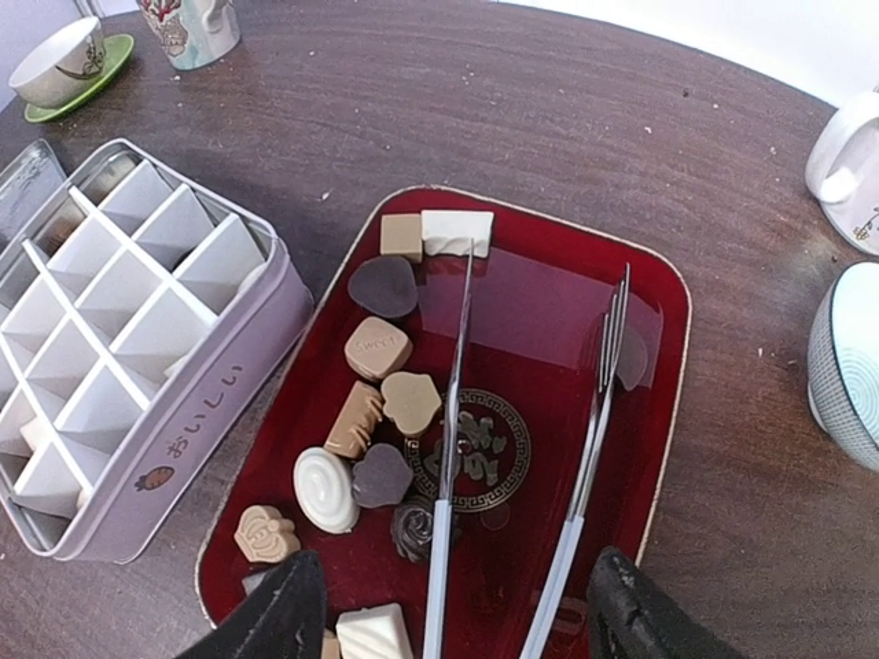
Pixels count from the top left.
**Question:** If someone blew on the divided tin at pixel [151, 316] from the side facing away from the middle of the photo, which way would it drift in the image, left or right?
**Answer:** Right.

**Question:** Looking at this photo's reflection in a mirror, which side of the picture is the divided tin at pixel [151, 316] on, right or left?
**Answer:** Right.

